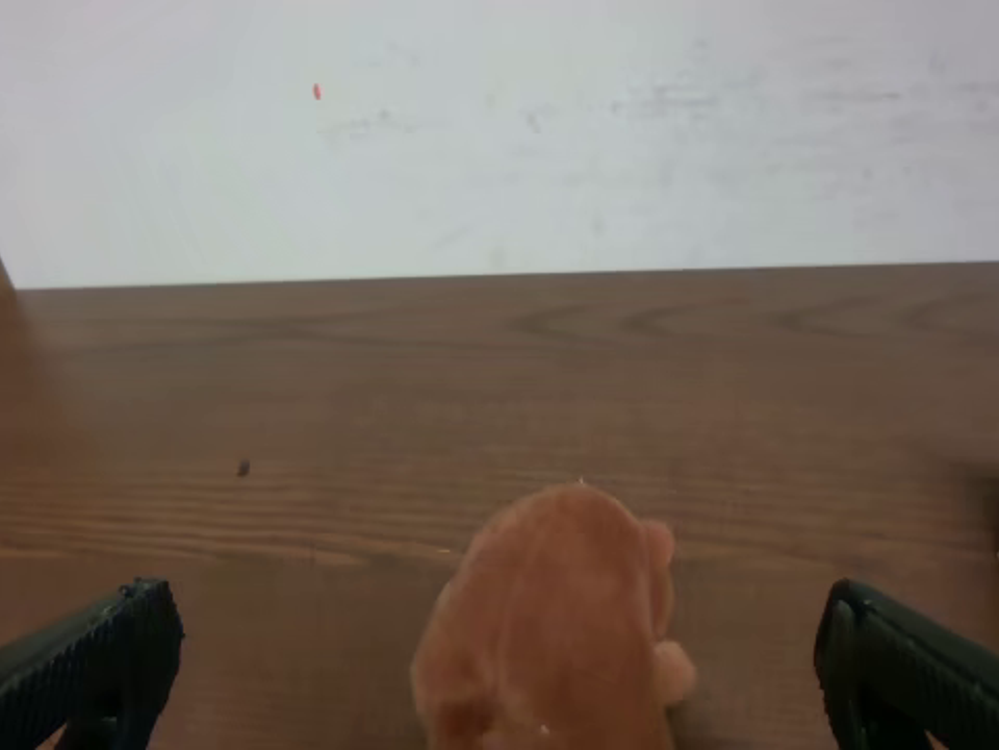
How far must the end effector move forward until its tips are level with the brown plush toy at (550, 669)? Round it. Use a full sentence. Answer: The forward distance from the fingertips along the tool axis to the brown plush toy at (550, 669) is 7 cm.
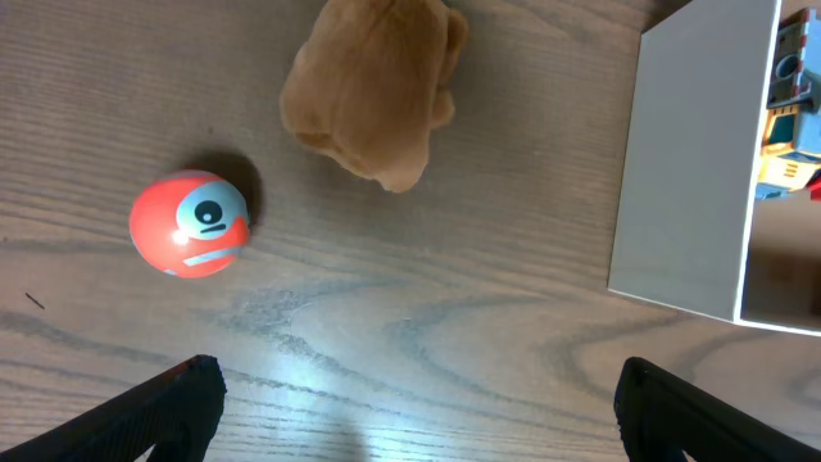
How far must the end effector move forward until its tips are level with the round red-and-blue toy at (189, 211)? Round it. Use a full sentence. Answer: The forward distance from the fingertips along the tool axis to the round red-and-blue toy at (189, 211) is 12 cm.
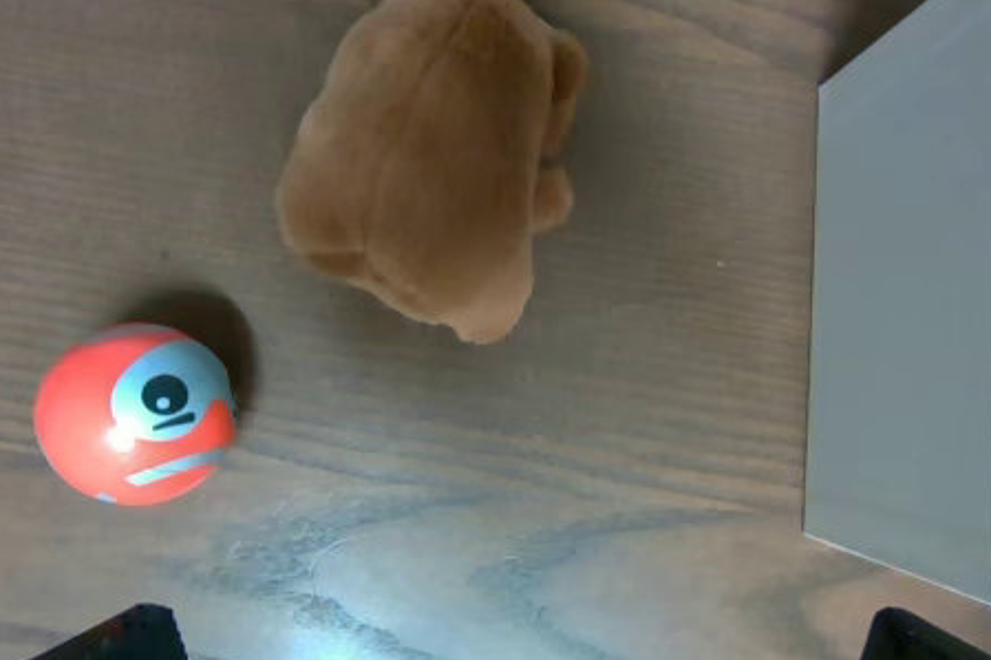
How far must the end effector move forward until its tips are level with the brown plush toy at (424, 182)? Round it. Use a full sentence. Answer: The forward distance from the fingertips along the tool axis to the brown plush toy at (424, 182) is 14 cm.
